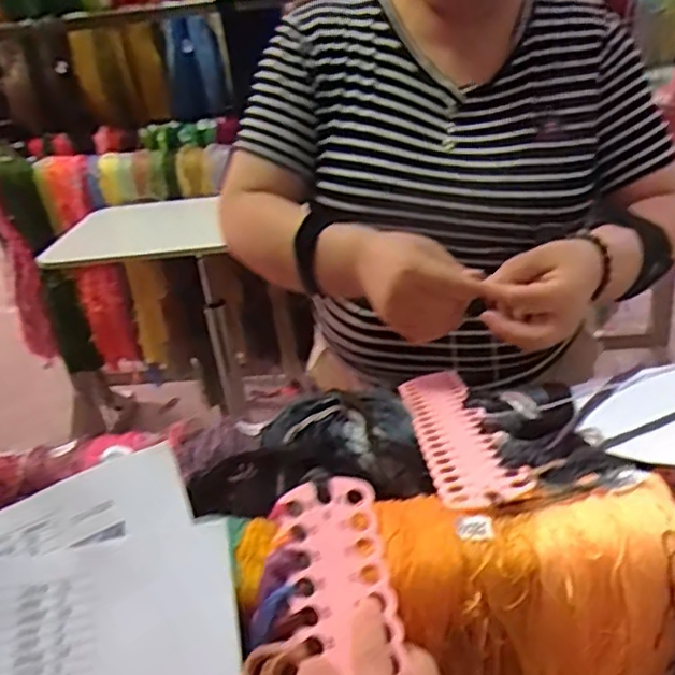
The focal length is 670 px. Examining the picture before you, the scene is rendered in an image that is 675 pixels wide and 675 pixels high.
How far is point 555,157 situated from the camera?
0.737m

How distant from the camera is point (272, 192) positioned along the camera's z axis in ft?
2.688

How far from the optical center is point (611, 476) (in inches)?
15.84

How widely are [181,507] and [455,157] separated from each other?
0.501m

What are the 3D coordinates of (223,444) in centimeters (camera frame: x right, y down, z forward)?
(-9.9, 9.2, 58.0)

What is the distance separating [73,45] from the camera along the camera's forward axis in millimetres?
1436

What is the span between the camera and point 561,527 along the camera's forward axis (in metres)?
0.386

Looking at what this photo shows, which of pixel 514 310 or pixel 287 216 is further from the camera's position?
pixel 287 216

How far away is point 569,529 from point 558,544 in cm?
1.2

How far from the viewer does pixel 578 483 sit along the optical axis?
40.8cm

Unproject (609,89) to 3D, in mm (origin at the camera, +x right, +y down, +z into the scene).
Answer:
(298, -271, 733)

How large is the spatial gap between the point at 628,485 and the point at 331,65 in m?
0.565

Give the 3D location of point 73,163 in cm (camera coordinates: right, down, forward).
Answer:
(-62.3, -41.0, 158.3)

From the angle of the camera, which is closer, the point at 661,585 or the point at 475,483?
the point at 661,585

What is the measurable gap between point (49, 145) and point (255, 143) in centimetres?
113.5

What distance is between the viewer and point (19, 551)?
401 millimetres

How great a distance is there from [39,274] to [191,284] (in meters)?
0.398

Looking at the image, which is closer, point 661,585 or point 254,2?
point 661,585

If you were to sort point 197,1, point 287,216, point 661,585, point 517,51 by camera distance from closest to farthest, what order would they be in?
1. point 661,585
2. point 517,51
3. point 287,216
4. point 197,1

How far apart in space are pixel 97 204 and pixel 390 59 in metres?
1.145

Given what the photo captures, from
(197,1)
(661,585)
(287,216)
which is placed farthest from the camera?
(197,1)

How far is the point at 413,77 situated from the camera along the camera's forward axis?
2.412ft

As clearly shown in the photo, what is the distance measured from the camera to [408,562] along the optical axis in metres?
0.379
